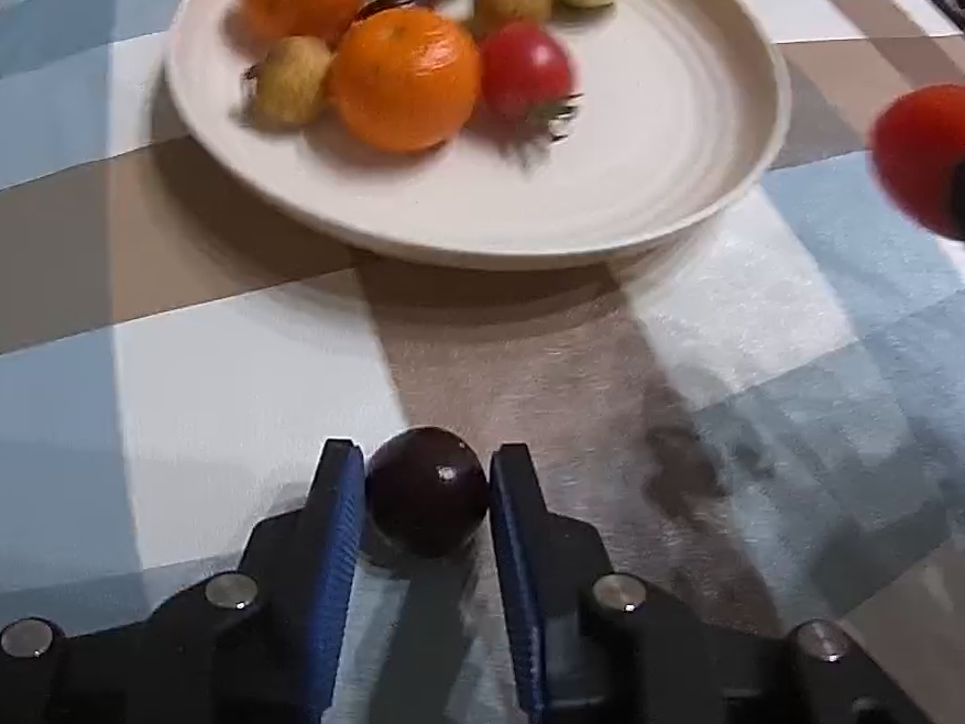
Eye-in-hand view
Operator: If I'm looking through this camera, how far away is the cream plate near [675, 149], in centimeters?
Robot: 20.0 cm
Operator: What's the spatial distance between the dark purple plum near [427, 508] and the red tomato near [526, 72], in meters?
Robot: 0.122 m
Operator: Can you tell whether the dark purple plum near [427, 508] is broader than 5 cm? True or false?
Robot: false
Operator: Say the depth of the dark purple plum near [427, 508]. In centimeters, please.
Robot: 11.8 cm
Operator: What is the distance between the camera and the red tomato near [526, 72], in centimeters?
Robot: 18.2 cm
